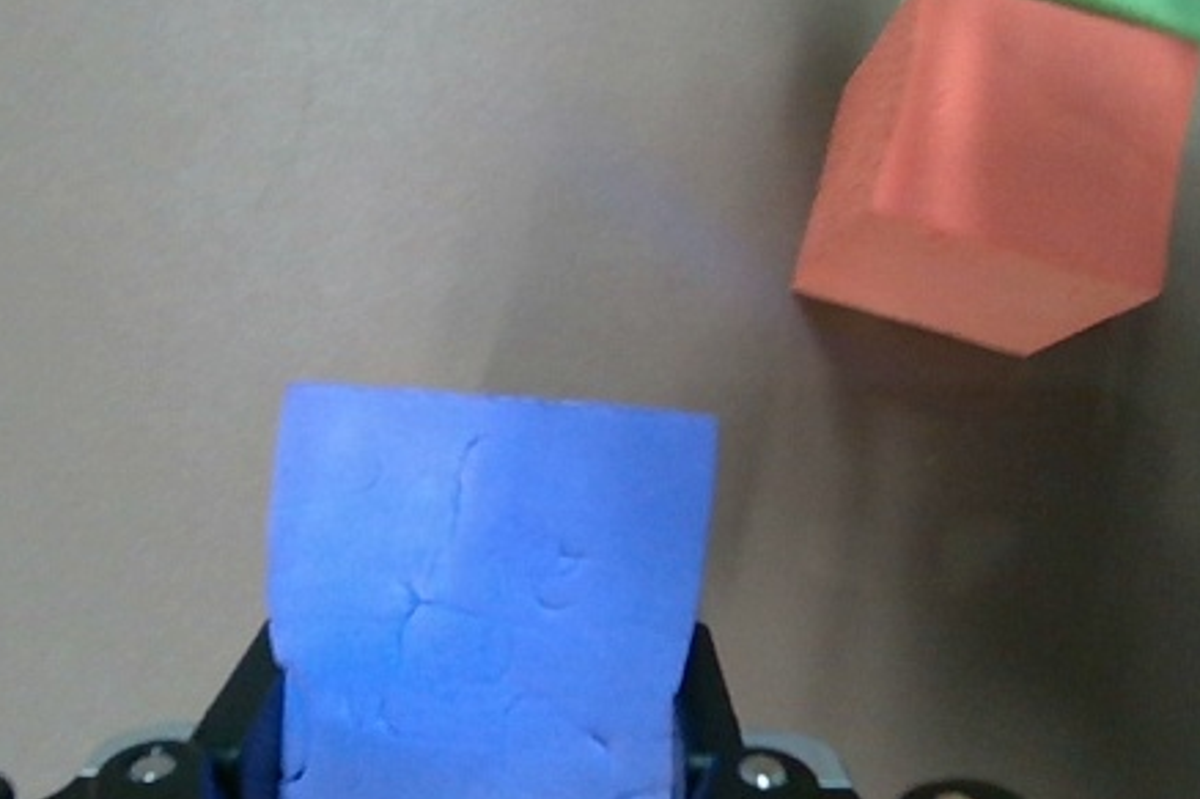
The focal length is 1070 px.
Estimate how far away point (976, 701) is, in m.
0.25
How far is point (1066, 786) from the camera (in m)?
0.24
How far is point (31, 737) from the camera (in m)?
0.23
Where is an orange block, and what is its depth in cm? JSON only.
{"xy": [998, 188], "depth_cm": 21.5}
